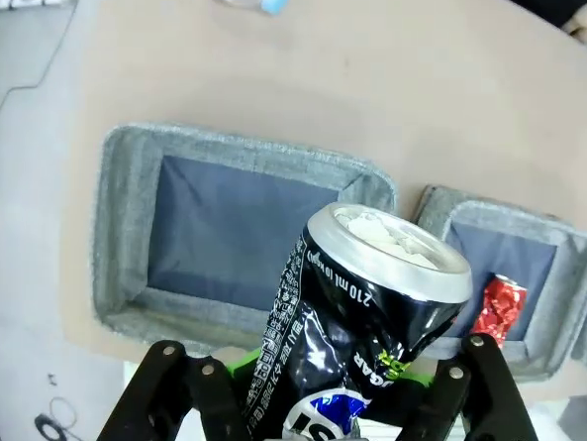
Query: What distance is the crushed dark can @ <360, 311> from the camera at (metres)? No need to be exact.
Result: 0.09
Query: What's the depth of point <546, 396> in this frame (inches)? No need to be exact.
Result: 19
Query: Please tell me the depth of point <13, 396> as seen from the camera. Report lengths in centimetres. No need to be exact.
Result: 144
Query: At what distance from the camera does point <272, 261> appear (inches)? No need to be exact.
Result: 16
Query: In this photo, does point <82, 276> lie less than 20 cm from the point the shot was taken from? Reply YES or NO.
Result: NO
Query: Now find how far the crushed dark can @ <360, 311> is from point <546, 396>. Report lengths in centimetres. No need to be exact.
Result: 67
